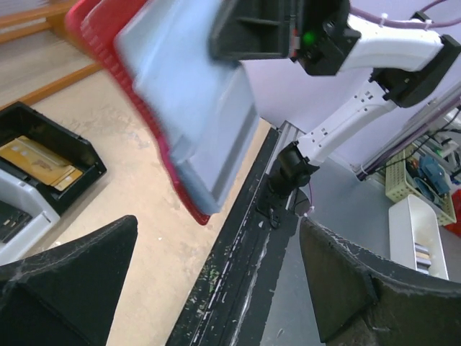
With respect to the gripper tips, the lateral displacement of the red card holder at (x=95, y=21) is 4.1 centimeters left.
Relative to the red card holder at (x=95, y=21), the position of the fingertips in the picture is lower.
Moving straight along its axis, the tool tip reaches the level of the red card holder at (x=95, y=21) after 2.6 centimeters.
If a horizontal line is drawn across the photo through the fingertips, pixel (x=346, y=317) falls below it.
